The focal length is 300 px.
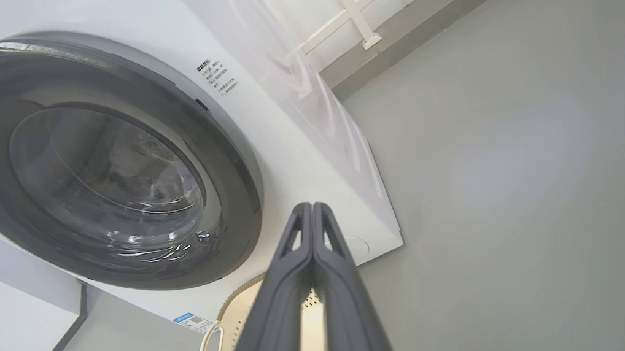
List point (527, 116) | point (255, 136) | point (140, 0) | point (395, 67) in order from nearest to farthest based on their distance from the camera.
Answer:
1. point (140, 0)
2. point (255, 136)
3. point (527, 116)
4. point (395, 67)

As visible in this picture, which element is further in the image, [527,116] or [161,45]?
[527,116]

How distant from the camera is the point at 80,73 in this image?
302 millimetres

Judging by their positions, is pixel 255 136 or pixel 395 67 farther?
pixel 395 67

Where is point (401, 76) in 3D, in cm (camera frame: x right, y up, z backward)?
(29.9, 33.4, -101.3)

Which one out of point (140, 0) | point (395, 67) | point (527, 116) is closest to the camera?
point (140, 0)

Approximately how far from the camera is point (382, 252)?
59.6 cm

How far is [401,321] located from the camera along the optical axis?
0.515 metres

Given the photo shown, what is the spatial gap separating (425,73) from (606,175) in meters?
0.589

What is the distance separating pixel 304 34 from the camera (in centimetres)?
106.2

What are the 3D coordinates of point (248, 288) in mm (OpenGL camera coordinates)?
(-130, -230, -618)

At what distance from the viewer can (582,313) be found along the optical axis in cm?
37.5

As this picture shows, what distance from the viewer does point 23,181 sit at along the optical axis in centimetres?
44.9

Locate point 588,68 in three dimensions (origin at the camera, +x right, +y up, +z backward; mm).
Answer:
(545, 211, -583)

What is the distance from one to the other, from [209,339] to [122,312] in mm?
933

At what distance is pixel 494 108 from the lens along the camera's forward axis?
0.678 meters

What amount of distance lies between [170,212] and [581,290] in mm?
630

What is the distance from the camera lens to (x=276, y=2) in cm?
98.1

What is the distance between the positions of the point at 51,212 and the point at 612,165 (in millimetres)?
903

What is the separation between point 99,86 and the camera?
12.40 inches

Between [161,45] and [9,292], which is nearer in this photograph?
[161,45]

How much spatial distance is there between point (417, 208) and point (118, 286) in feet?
1.990

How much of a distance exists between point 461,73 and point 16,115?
944mm
